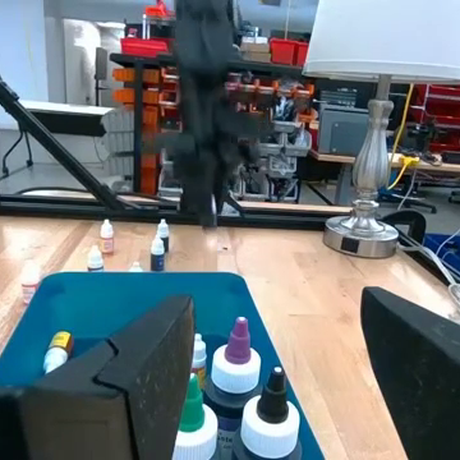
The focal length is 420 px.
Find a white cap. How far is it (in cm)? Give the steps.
Location: (270, 438)
Endpoints: (242, 424), (298, 432)
Apparent span = √((298 - 242)² + (432 - 424)²) = 57 px
Real span ≈ 2.6 cm
Depth = focal length · real span / apparent span = 420 · 2.6 / 57 = 19.2 cm
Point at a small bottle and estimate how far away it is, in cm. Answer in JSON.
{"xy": [60, 349], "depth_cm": 35.5}
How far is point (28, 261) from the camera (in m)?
0.56
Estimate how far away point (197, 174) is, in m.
0.48
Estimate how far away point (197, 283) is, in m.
0.41
